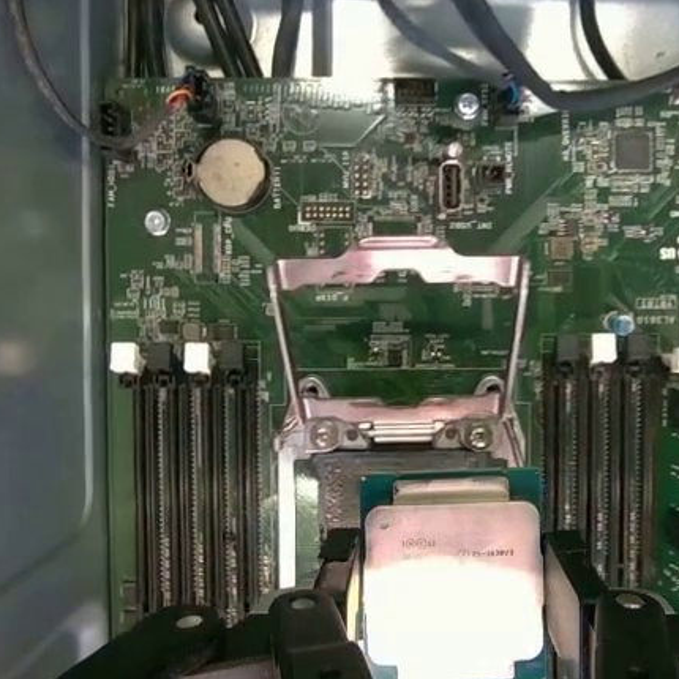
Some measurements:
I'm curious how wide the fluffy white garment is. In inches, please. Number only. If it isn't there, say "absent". absent
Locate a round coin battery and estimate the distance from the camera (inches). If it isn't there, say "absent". [231, 171], 7.3 in
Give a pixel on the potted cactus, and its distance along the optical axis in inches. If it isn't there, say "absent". absent
